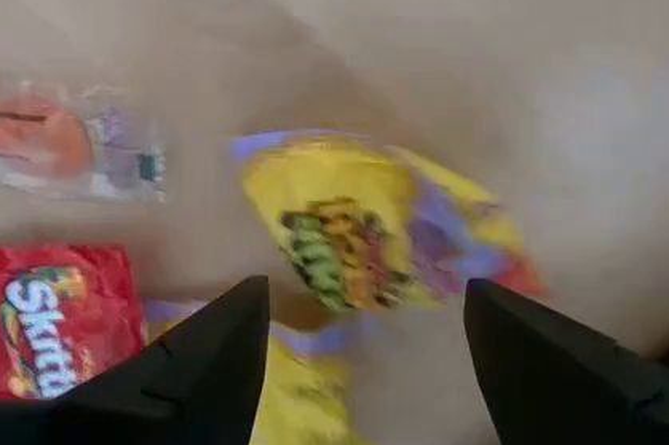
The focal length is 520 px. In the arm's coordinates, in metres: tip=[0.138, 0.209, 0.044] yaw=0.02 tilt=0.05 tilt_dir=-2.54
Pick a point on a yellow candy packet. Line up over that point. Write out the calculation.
Yellow candy packet: pixel (388, 230)
Where the gripper would land: (367, 257)
Offset right in the image ≈ 0.005 m
Offset up in the image ≈ 0.007 m
Image right, in the arm's axes = (cos(yaw), sin(yaw)) = (cos(0.02), sin(0.02)) = (1.000, 0.020)
Image up, in the arm's axes = (-sin(yaw), cos(yaw)) = (-0.020, 1.000)
Move = offset right × image right + offset up × image up = 0.005 × (1.000, 0.020) + 0.007 × (-0.020, 1.000) = (0.005, 0.007) m
New position = tip + move = (0.138, 0.209) + (0.005, 0.007) = (0.143, 0.216) m
Distance to move = √(0.005² + 0.007²) = 0.009 m
Lined up to begin with (within 0.02 m)? 0.009 < 0.02, so yes
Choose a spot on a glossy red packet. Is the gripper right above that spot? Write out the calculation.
Glossy red packet: pixel (34, 307)
Where the gripper would land: (367, 257)
Offset right in the image ≈ -0.099 m
Offset up in the image ≈ -0.029 m
Image right, in the arm's axes = (cos(yaw), sin(yaw)) = (cos(0.02), sin(0.02)) = (1.000, 0.020)
Image up, in the arm's axes = (-sin(yaw), cos(yaw)) = (-0.020, 1.000)
Move = offset right × image right + offset up × image up = -0.099 × (1.000, 0.020) + (-0.029) × (-0.020, 1.000) = (-0.098, -0.031) m
New position = tip + move = (0.138, 0.209) + (-0.098, -0.031) = (0.040, 0.178) m
Distance to move = √((-0.098)² + (-0.031)²) = 0.103 m
Lined up (within 0.02 m)? 0.103 ≥ 0.02, so no
